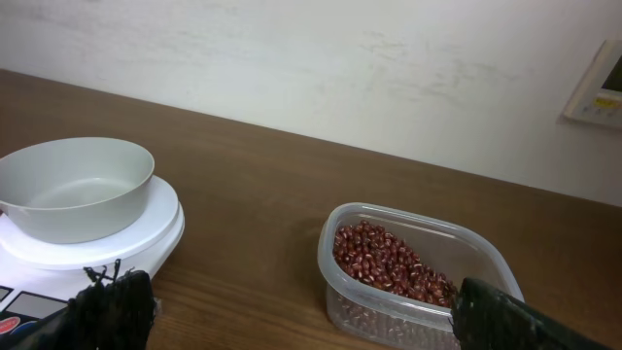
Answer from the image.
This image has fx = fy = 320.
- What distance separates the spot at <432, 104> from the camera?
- Close to 57.1cm.
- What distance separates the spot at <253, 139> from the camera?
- Close to 58.7cm.
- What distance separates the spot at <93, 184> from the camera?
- Close to 32.2cm.
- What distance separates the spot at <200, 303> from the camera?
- Close to 27.4cm.
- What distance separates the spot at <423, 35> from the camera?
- Close to 52.3cm.
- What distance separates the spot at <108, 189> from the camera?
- Close to 32.1cm.
